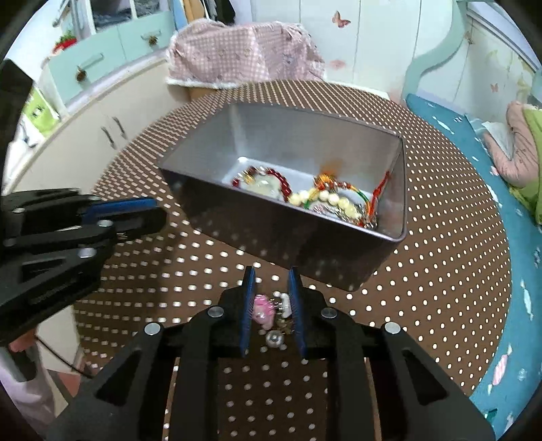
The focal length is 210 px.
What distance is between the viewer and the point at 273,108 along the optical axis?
15.0cm

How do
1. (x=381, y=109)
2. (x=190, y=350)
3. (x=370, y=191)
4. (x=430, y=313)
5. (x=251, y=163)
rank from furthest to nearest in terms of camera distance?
(x=381, y=109), (x=251, y=163), (x=370, y=191), (x=430, y=313), (x=190, y=350)

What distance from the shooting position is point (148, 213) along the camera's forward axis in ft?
0.383

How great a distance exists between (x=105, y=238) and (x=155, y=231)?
0.045 m

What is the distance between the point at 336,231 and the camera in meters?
0.086

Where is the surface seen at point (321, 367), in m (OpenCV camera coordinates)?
(0.031, 0.089, 0.102)

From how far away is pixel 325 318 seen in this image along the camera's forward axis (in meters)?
0.073

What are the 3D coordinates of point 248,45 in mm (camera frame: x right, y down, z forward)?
(-89, -715, 631)

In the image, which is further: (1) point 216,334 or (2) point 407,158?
(2) point 407,158

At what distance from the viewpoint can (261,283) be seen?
0.453 feet

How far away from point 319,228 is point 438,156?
0.258m

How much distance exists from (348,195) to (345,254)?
8.5 centimetres

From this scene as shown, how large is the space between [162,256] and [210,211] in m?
0.069

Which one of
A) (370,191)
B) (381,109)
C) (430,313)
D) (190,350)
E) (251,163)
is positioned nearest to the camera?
(190,350)

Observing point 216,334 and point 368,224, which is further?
point 368,224

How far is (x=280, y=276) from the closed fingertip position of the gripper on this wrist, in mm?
12

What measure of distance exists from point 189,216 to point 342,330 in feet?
0.414

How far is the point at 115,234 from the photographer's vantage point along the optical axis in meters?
0.089

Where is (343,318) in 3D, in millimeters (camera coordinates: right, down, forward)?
(29, 38, 72)

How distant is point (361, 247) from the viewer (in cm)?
8.7

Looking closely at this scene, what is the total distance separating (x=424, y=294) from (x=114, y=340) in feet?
0.793

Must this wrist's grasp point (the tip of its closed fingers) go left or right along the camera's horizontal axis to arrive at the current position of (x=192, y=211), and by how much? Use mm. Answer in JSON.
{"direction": "left", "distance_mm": 55}

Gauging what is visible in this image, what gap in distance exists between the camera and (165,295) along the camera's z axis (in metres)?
0.134

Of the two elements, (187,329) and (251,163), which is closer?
(187,329)

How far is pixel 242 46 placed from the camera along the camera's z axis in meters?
0.644

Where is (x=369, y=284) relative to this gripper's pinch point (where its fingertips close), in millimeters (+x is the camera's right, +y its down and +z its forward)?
(68, 8, 1)

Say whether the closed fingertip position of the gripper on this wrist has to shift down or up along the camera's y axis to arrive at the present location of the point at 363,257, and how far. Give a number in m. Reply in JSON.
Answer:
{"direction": "up", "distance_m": 0.019}
